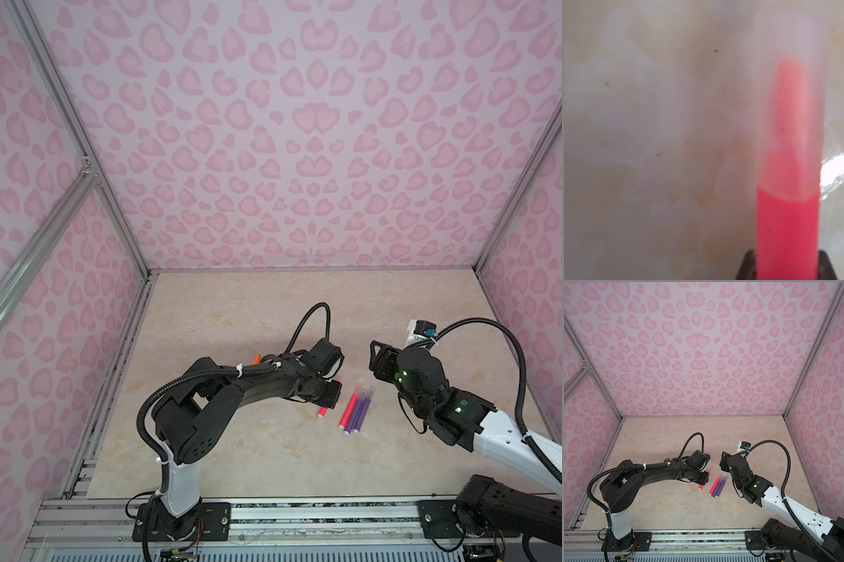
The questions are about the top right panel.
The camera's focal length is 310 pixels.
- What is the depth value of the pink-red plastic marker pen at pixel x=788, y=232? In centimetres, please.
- ~6.8 centimetres
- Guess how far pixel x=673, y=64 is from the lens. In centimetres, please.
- ~9.2 centimetres
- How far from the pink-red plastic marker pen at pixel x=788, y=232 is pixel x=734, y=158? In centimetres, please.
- ~3.5 centimetres
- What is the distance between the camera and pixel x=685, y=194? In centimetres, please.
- ~10.1 centimetres
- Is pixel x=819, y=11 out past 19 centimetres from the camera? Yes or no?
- no
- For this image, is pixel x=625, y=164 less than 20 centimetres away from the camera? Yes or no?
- yes
